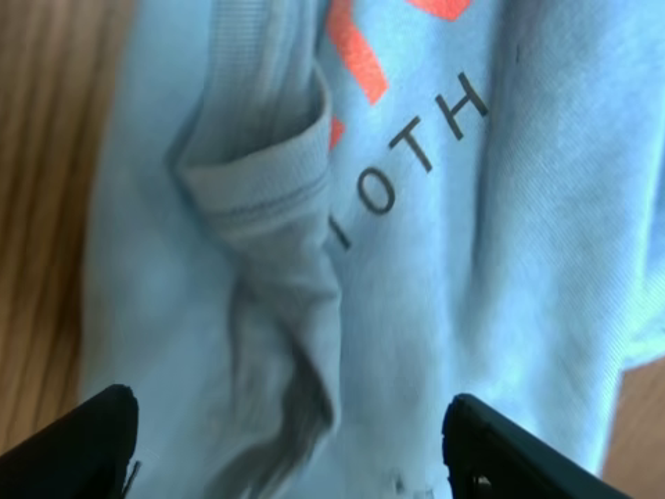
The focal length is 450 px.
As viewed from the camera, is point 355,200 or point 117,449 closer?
point 117,449

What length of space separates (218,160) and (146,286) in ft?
0.154

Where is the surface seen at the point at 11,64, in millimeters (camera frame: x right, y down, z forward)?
(-93, -54, 122)

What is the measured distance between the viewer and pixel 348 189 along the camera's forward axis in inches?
5.13

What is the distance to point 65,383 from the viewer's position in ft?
0.529

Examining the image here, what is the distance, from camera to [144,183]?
133 mm

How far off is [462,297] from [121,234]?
107 mm

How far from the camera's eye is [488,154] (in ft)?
0.434

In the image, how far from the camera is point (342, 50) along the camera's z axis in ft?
0.398

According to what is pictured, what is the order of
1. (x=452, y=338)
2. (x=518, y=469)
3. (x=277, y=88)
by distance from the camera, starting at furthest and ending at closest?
(x=452, y=338) > (x=277, y=88) > (x=518, y=469)

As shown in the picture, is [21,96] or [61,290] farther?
[61,290]

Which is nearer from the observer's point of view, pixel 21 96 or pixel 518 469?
pixel 518 469

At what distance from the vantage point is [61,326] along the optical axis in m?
0.153

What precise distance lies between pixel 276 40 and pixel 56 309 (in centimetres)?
11.7

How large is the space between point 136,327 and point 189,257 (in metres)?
0.029

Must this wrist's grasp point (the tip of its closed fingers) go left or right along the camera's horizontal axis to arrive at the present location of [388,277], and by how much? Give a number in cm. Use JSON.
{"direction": "right", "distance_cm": 2.5}

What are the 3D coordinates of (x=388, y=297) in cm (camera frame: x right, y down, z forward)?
(1.6, 1.4, 13.6)

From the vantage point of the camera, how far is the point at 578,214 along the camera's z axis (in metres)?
0.131

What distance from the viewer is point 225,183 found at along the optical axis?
0.117 metres

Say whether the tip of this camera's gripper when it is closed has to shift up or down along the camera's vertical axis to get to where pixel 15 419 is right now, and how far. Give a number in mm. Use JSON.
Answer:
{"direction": "down", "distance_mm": 31}

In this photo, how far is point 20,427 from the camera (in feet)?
0.537

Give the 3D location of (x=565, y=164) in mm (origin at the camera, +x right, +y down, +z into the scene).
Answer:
(63, -23, 127)

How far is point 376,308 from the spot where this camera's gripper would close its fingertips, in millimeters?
51

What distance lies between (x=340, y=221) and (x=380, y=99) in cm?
3.6

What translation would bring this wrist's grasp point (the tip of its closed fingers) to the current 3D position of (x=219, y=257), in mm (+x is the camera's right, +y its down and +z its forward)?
(-26, -32, 44)

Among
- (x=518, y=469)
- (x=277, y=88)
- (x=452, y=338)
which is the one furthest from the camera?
(x=452, y=338)

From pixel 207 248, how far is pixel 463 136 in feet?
0.272
